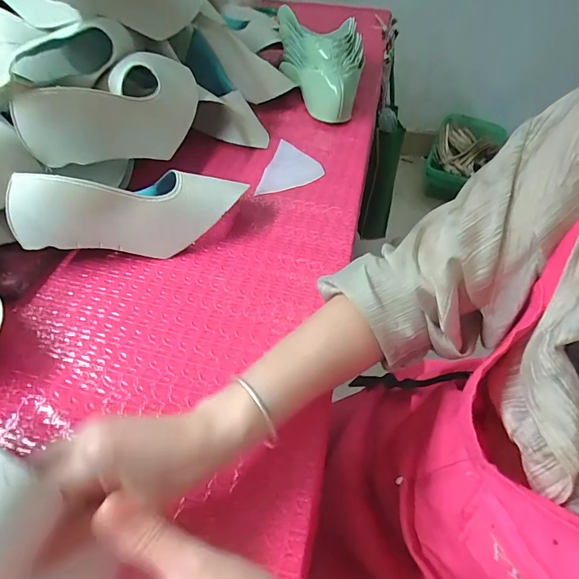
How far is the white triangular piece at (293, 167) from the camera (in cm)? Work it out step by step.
Edge pixels: (284, 139), (254, 195)
Actual span ≈ 9.1 cm
Span in the image = √((284 - 254)² + (195 - 139)²) = 64 px
Focal length ≈ 400 px
Distance = focal length × actual span / span in the image = 400 × 9.1 / 64 = 56.9 cm
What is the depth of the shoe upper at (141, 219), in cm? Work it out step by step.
Edge pixels: (6, 192), (245, 192)
Actual span ≈ 26.8 cm
Span in the image = 245 - 6 = 239 px
Distance = focal length × actual span / span in the image = 400 × 26.8 / 239 = 44.9 cm
